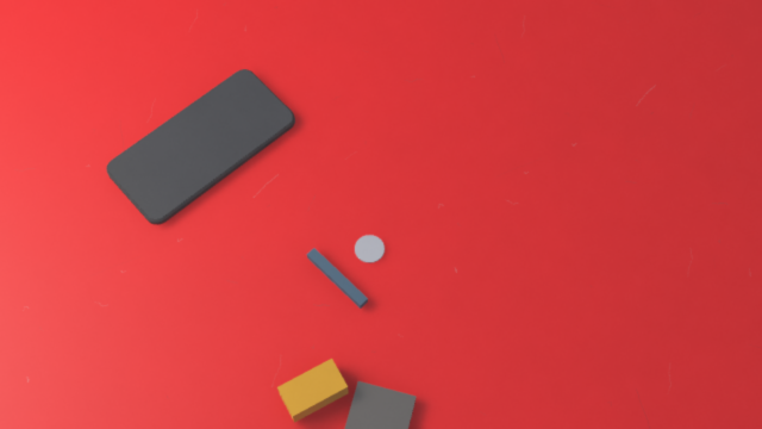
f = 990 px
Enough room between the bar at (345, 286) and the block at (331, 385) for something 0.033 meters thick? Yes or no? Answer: Yes.
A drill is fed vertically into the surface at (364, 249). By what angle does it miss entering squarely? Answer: 0°.
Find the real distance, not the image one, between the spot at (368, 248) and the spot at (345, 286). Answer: 0.041 meters.
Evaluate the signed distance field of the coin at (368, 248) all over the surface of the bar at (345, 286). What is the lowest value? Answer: 0.021 meters.
